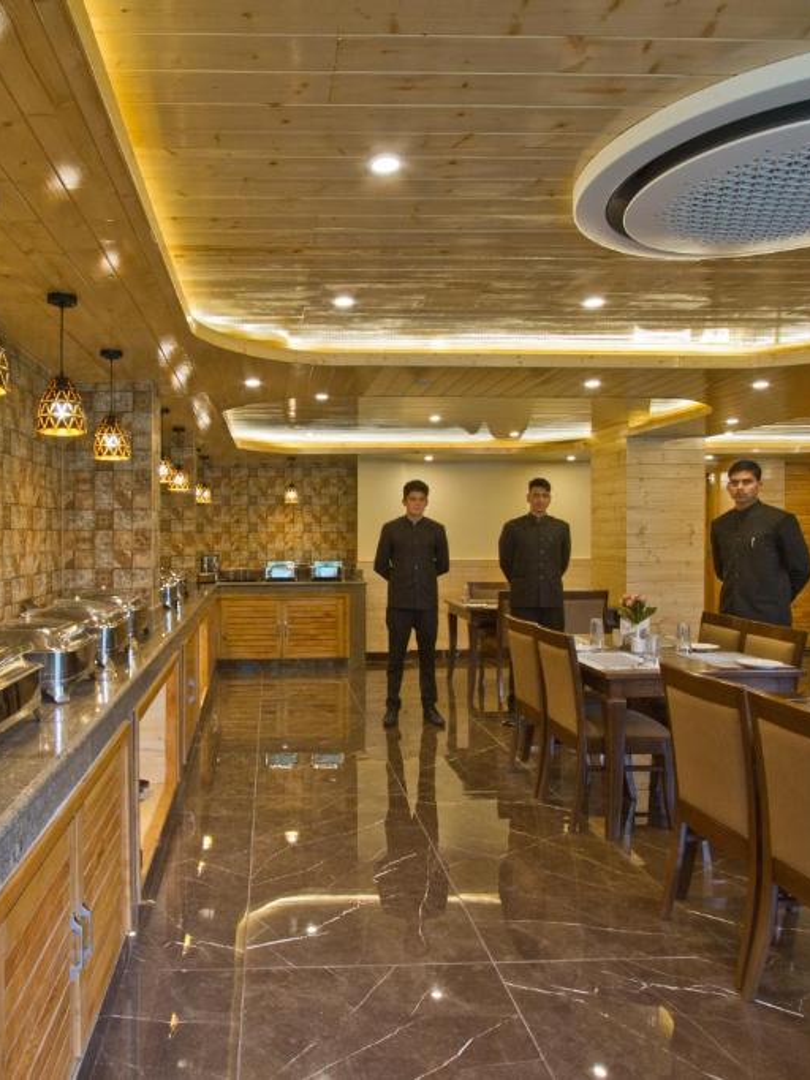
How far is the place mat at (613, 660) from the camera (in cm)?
404.3
